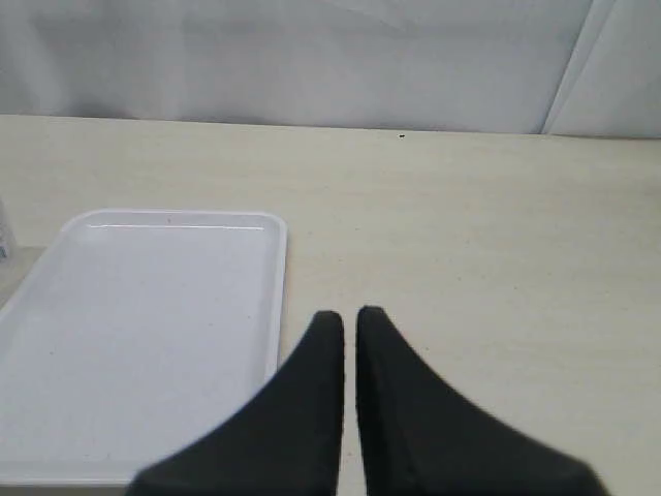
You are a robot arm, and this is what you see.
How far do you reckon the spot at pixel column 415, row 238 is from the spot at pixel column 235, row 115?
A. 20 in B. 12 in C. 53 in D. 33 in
B. 12 in
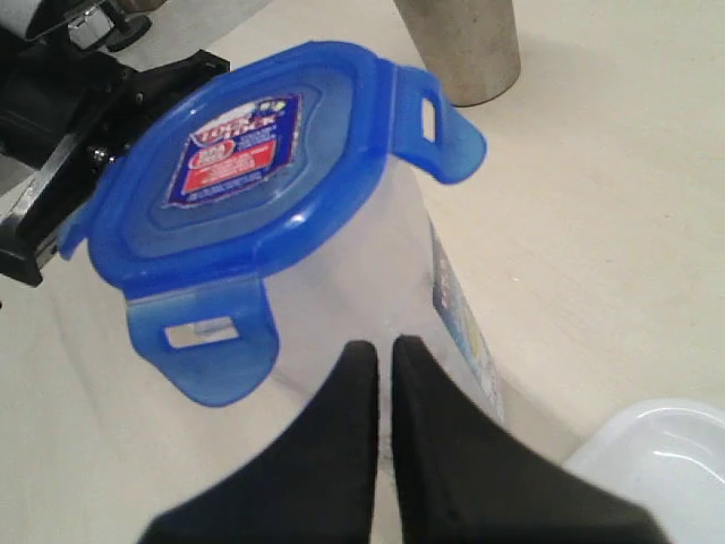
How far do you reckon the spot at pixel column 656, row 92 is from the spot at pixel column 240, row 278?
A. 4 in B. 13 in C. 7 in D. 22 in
B. 13 in
